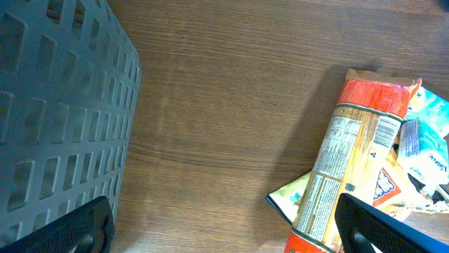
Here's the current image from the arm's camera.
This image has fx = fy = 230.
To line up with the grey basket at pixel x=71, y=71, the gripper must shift left.
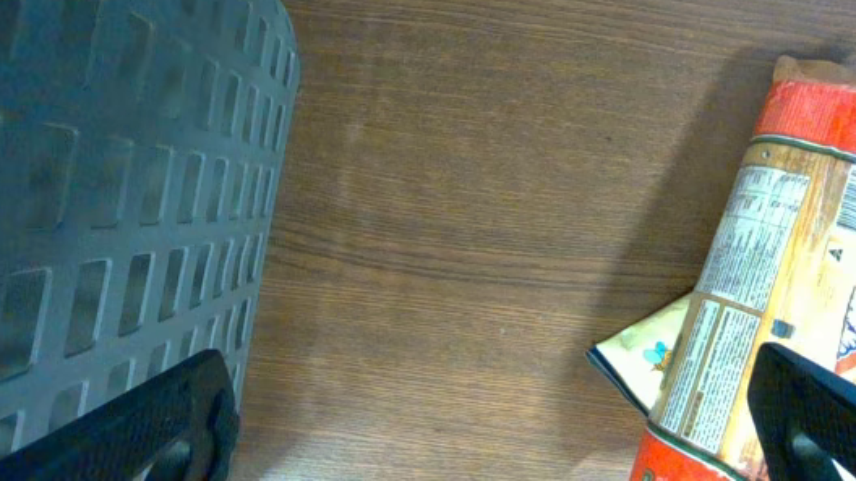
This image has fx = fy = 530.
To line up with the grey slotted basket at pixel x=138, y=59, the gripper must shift left.
